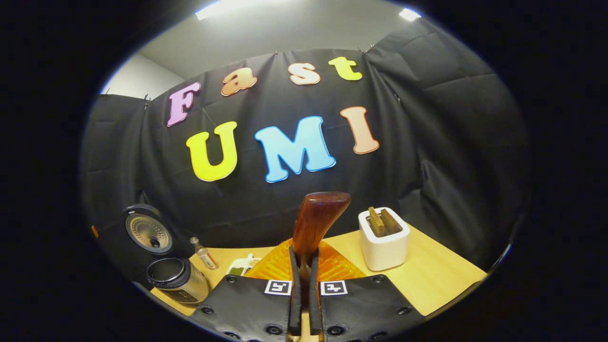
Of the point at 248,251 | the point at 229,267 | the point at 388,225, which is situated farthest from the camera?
the point at 248,251

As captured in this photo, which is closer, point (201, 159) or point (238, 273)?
point (238, 273)

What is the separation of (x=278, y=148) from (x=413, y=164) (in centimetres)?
75.8

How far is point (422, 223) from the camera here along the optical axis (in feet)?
2.144

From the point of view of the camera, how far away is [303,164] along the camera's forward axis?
0.747m

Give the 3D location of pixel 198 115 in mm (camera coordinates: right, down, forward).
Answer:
(-622, -385, 668)

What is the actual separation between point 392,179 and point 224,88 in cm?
115.8

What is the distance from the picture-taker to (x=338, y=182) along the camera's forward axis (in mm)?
760

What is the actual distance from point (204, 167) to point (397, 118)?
111.5 cm

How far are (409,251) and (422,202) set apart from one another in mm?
469

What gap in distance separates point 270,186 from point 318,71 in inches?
32.25

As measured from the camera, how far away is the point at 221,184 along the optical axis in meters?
0.715

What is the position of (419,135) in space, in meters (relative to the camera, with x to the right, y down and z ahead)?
(0.640, -0.245, 0.652)

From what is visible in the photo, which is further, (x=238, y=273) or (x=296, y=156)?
(x=296, y=156)

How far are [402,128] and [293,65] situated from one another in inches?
30.99

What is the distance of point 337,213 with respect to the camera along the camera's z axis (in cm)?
8.8

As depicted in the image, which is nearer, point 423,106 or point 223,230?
point 423,106

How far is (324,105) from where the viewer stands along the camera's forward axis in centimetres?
74.1

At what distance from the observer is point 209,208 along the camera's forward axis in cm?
70.9

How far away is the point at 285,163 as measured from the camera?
2.450 ft

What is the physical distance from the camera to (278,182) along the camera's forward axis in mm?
745

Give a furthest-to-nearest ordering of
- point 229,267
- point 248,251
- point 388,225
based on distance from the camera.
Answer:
point 248,251
point 229,267
point 388,225

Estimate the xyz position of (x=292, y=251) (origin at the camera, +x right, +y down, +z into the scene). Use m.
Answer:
(-0.009, 0.067, 0.102)
